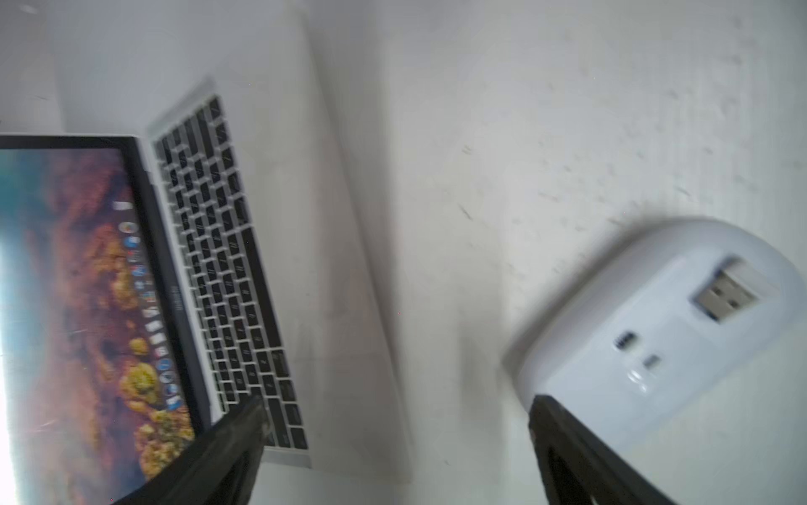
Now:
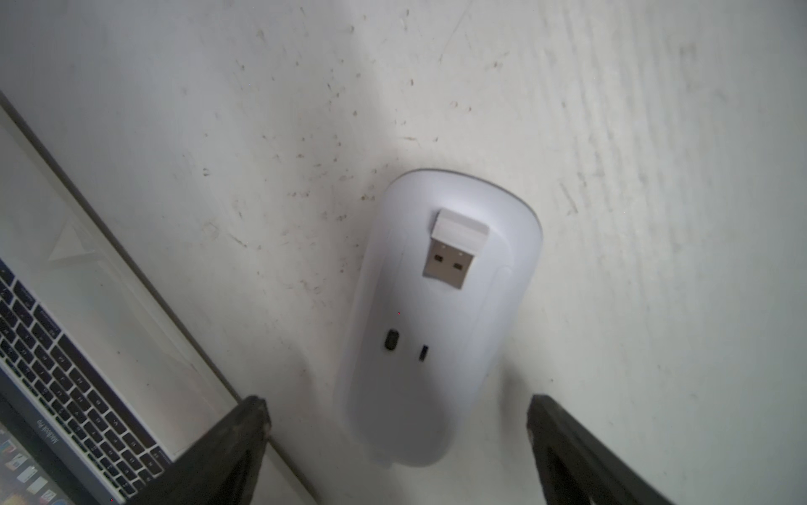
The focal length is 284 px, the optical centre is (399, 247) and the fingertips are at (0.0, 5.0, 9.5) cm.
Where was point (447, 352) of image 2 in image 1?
[676, 369]
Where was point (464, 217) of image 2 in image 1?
[754, 269]
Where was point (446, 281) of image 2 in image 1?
[709, 312]
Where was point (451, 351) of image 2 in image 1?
[680, 369]
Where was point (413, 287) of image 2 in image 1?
[673, 306]
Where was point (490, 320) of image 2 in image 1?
[733, 356]
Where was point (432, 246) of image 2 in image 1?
[714, 281]
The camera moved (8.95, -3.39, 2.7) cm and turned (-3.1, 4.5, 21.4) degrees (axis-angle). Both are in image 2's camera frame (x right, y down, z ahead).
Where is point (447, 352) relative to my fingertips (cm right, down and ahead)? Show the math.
Match in image 1: (676, 369)
Lens distortion: small
Corrected for the turn = (676, 369) rotated by (3.1, -4.5, -21.4) degrees = (653, 248)
Parallax in x = 653 - 447 = 206 px
Pixels from centre = 653 - 399 = 254 px
Depth = (focal length * move right - pixels from centre * move ahead) / parallax = (284 * 8.95 - 254 * 2.7) / 206 = (2541.8 - 685.8) / 206 = 1856 / 206 = 9.0 cm
Right of the camera ~ 1.5 cm
Down from the camera ~ 3.1 cm
From the fingertips = (right, down, depth) - fingertips = (1.5, 3.1, 9.0) - (0.0, 5.0, 9.5) = (1.5, -1.9, -0.5) cm
Between the fingers? no
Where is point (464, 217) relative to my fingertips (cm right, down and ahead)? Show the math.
Match in image 1: (754, 269)
Lens distortion: small
Corrected for the turn = (754, 269) rotated by (3.1, -4.5, -21.4) degrees = (688, 136)
Parallax in x = 688 - 464 = 224 px
Pixels from centre = 688 - 399 = 289 px
Depth = (focal length * move right - pixels from centre * move ahead) / parallax = (284 * 8.95 - 289 * 2.7) / 224 = (2541.8 - 780.3) / 224 = 1761.5 / 224 = 7.9 cm
Right of the camera = (x - centre x) * depth / focal length = (464 - 399) * 7.9 / 284 = 1.8 cm
Down from the camera = (y - centre y) * depth / focal length = (217 - 247) * 7.9 / 284 = -0.8 cm
From the fingertips = (right, down, depth) - fingertips = (1.8, -0.8, 7.9) - (0.0, 5.0, 9.5) = (1.8, -5.8, -1.6) cm
Between the fingers? no
